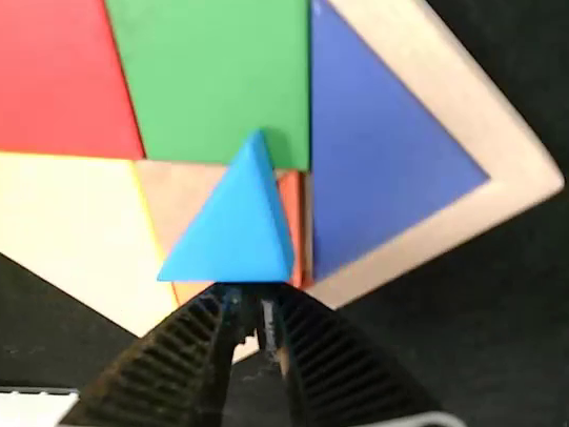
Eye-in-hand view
From the camera, how far is the spot at (x=567, y=188)? No need to be exact.
Answer: about 10 cm
Can you tell me whether the spot at (x=2, y=3) or the spot at (x=178, y=231) is closer to the camera?
Answer: the spot at (x=2, y=3)
Please determine how far apart the spot at (x=567, y=188) and the spot at (x=178, y=231) are. No need to be exact.
Answer: about 9 cm
If I drew a straight line from the spot at (x=309, y=334) to the spot at (x=113, y=102), how long would it be? No need to be exact.
Answer: about 6 cm
